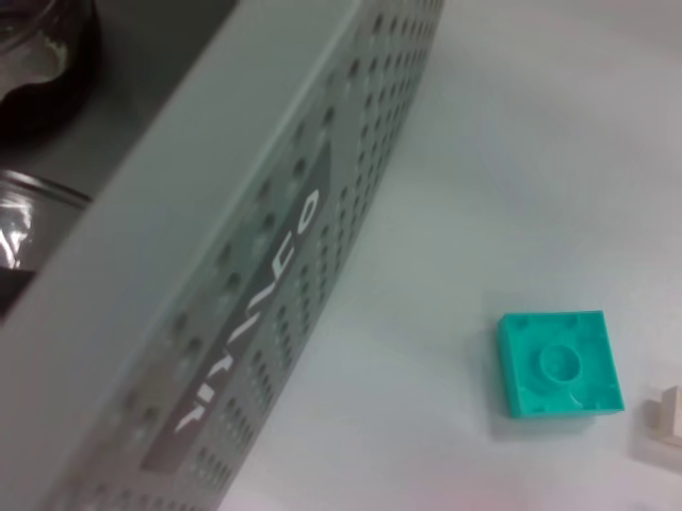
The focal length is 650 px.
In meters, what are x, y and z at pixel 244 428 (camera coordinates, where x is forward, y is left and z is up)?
(0.150, 0.021, -0.039)

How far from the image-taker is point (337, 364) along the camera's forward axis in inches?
8.12

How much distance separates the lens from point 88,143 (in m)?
0.229

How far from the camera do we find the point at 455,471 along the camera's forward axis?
0.197m

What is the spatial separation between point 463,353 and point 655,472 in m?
0.067

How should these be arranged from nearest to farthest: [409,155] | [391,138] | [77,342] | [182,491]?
[77,342] → [182,491] → [391,138] → [409,155]

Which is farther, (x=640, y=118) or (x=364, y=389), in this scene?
(x=640, y=118)

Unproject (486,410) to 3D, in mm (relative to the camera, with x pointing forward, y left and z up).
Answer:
(204, -48, -47)

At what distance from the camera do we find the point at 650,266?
0.738 ft

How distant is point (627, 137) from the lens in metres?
0.243

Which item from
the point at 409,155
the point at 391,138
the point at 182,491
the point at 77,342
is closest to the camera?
the point at 77,342

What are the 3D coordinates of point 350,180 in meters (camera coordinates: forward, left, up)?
(0.143, -0.004, 0.017)

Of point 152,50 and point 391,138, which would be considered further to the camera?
point 152,50

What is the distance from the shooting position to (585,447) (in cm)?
20.1

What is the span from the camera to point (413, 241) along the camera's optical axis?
22.3 centimetres

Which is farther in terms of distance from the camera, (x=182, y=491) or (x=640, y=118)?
(x=640, y=118)

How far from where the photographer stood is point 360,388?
8.03 inches

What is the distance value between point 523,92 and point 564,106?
0.053 ft

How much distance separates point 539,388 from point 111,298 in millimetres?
174

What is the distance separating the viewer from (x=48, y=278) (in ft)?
0.162

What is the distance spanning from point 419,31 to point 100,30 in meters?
0.141

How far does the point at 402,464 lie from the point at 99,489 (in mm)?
134

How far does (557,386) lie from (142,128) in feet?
0.539
